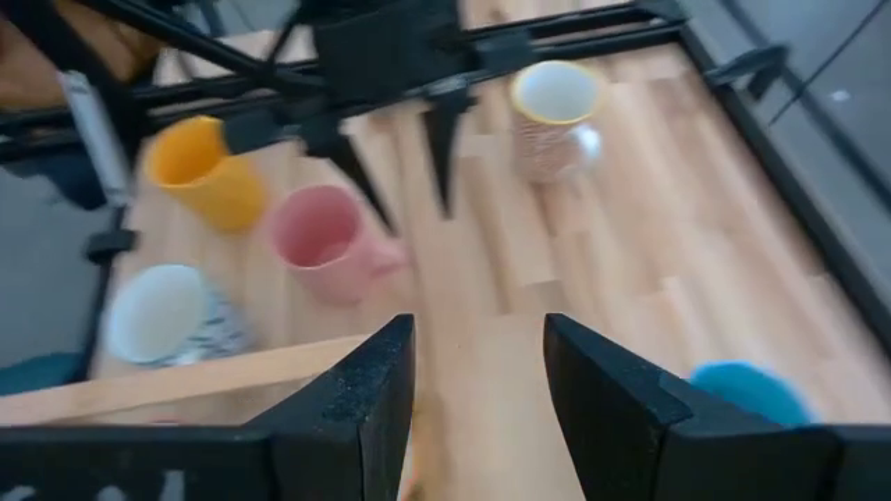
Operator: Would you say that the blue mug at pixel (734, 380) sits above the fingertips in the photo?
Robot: No.
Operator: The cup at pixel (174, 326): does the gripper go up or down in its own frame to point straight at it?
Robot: In the gripper's frame, pointing straight at the cup at pixel (174, 326) requires the gripper to move down.
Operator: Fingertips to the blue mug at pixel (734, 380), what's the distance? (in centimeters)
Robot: The fingertips are 29.4 cm from the blue mug at pixel (734, 380).
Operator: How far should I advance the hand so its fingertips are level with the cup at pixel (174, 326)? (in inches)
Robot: 8.1 in.
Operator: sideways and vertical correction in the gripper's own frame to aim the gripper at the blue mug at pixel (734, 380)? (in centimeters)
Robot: Aligning the claw with the blue mug at pixel (734, 380) in gripper coordinates takes 19.4 cm right and 14.0 cm down.
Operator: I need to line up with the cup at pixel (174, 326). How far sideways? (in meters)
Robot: Just about 0.216 m left.
